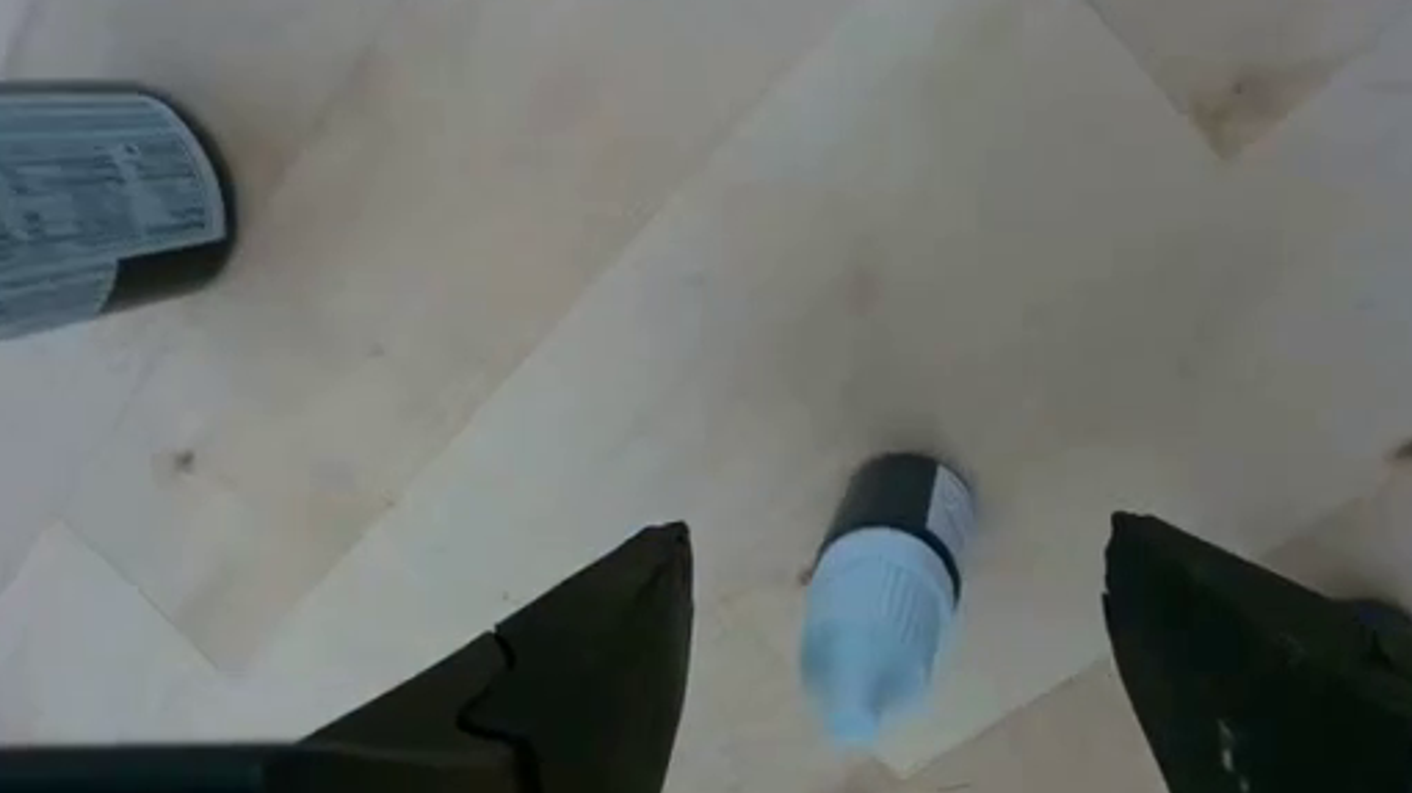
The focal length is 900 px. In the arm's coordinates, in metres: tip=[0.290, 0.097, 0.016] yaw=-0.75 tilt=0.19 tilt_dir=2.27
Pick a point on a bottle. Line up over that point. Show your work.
Bottle: at (73, 180)
Spot straight below the gripper: (891, 540)
Gap right in the picture ≈ -0.111 m
Gap up in the picture ≈ 0.041 m
Picture right, in the arm's axes = (cos(yaw), sin(yaw)) = (cos(-0.75), sin(-0.75)) = (0.732, -0.682)
Picture up, in the arm's axes = (-sin(yaw), cos(yaw)) = (0.682, 0.732)
Move = gap right × picture right + gap up × picture up = -0.111 × (0.732, -0.682) + 0.041 × (0.682, 0.732) = (-0.053, 0.106) m
New position = tip + move = (0.290, 0.097) + (-0.053, 0.106) = (0.237, 0.203) m
Distance to move = √((-0.053)² + 0.106²) = 0.119 m
Lined up already (within 0.02 m)? 0.119 ≥ 0.02, so no
